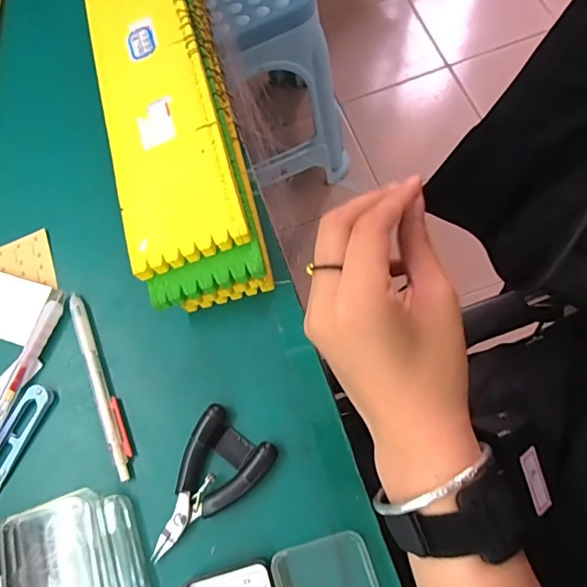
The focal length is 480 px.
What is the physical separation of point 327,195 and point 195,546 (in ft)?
3.556

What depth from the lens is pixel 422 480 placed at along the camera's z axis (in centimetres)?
23.6

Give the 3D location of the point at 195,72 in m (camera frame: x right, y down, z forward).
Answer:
(-0.073, -0.160, 0.346)

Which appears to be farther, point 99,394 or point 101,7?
point 101,7

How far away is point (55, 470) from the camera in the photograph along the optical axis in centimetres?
30.9

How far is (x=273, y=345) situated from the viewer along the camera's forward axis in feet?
1.077

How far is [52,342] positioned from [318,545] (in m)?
0.232

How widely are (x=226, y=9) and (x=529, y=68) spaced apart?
61.7 cm

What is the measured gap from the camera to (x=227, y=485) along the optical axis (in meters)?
0.292

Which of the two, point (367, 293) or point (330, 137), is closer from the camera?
point (367, 293)

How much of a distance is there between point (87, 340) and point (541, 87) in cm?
42.4

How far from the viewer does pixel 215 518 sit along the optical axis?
0.288 m

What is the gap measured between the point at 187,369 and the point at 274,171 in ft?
2.850

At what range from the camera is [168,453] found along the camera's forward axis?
307mm

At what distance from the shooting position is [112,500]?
0.968 ft

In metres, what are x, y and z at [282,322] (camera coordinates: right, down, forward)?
(-0.009, 0.021, 0.332)

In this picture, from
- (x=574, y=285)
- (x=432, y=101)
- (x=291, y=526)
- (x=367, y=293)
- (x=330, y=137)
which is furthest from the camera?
(x=432, y=101)

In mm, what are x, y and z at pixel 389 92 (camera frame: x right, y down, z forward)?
(261, -559, 1382)

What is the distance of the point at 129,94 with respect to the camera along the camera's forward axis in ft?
1.148

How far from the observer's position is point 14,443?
1.026 ft

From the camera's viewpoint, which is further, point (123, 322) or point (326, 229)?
point (123, 322)

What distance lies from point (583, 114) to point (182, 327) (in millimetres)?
384

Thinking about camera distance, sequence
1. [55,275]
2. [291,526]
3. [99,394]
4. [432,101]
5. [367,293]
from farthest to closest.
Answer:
[432,101] > [55,275] > [99,394] > [291,526] > [367,293]
